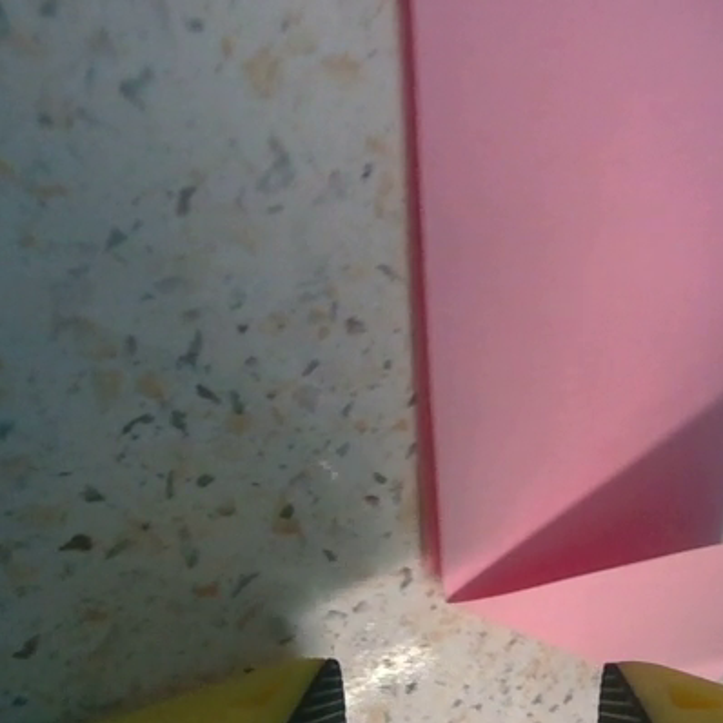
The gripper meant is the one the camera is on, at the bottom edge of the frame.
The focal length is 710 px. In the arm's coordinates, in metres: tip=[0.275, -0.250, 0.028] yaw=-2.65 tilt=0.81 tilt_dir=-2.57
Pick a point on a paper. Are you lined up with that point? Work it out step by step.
Paper: at (591, 253)
Where the gripper would land, going straight down: (386, 634)
Error right in the picture: about 0.044 m
Error up in the picture: about 0.050 m
Picture right, in the arm's axes = (cos(yaw), sin(yaw)) = (cos(-2.65), sin(-2.65)) = (-0.882, -0.472)
Picture up, in the arm's axes = (-sin(yaw), cos(yaw)) = (0.472, -0.882)
Move = error right * picture right + error up * picture up = 0.044 * (-0.882, -0.472) + 0.050 * (0.472, -0.882) = (-0.015, -0.065) m
Goal = tip + move = (0.275, -0.250) + (-0.015, -0.065) = (0.260, -0.315) m
Distance to move = sqrt((-0.015)^2 + (-0.065)^2) = 0.067 m
Lined up (within 0.02 m)? 0.067 >= 0.02, so no
